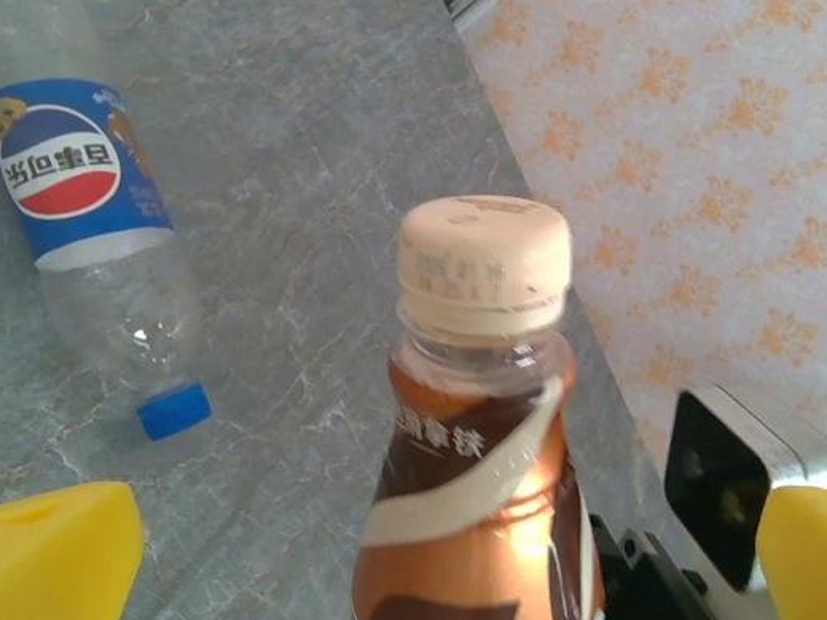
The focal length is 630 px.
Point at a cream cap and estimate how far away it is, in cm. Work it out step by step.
Location: (486, 266)
Edges: (397, 266), (571, 266)
Span in pixels = 571 - 397 = 174 px
Actual span ≈ 3.2 cm
Distance = focal length × actual span / span in pixels = 630 × 3.2 / 174 = 11.6 cm
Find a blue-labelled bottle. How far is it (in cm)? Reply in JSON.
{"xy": [80, 215], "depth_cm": 27.3}
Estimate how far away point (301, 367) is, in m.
0.39
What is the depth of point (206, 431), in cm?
33.2
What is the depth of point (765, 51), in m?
0.56
